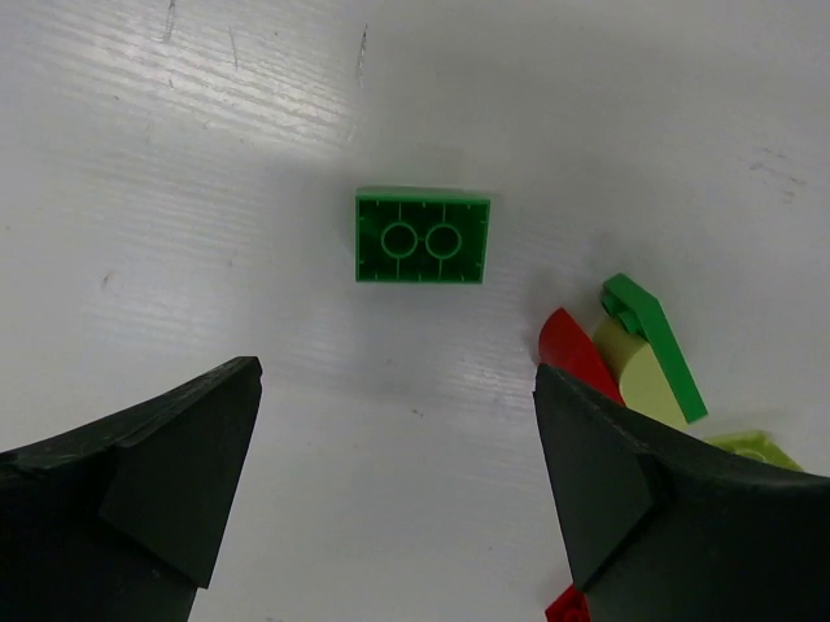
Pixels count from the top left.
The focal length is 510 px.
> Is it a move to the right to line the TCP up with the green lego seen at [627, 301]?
yes
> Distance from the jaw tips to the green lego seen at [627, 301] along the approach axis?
around 5.0 centimetres
